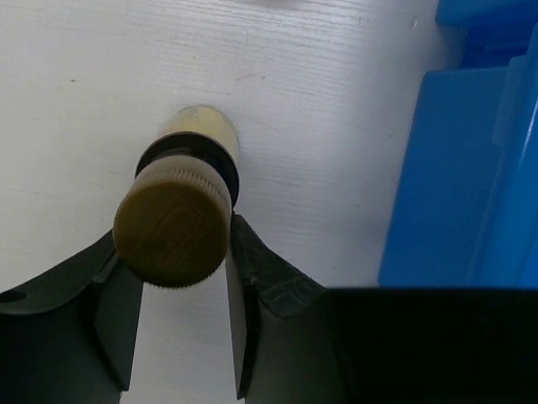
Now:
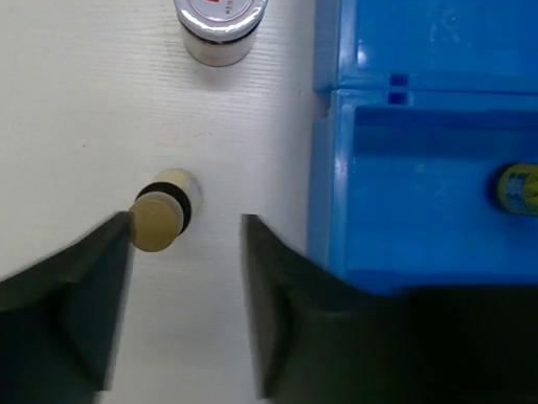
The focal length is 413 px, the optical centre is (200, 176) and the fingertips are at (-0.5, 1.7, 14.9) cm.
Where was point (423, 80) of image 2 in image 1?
out of view
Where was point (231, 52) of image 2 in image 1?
out of view
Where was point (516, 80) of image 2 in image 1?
out of view
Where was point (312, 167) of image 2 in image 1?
[413, 142]
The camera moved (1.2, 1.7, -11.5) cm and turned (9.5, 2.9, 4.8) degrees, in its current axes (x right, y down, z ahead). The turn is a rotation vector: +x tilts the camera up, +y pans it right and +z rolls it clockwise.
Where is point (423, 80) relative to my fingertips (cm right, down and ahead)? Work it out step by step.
Same point in image 1: out of view, so can't triangulate
Depth by eye ≈ 23.8 cm
Right of the camera ≈ 13.0 cm
Down from the camera ≈ -5.6 cm
From the fingertips = (right, down, depth) - fingertips = (13.0, -5.6, 23.8) - (-0.5, 1.7, 14.9) = (13.5, -7.3, 8.9) cm
Would closing now pinch that exact spot? no
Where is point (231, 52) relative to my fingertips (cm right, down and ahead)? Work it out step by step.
Same point in image 1: out of view, so can't triangulate
Depth by eye ≈ 30.2 cm
Right of the camera = (x - centre x) * depth / focal length = (231 - 200) * 30.2 / 413 = 2.3 cm
Down from the camera = (y - centre y) * depth / focal length = (52 - 176) * 30.2 / 413 = -9.1 cm
From the fingertips = (right, down, depth) - fingertips = (2.3, -9.1, 30.2) - (-0.5, 1.7, 14.9) = (2.8, -10.8, 15.3) cm
Would closing now pinch that exact spot? no
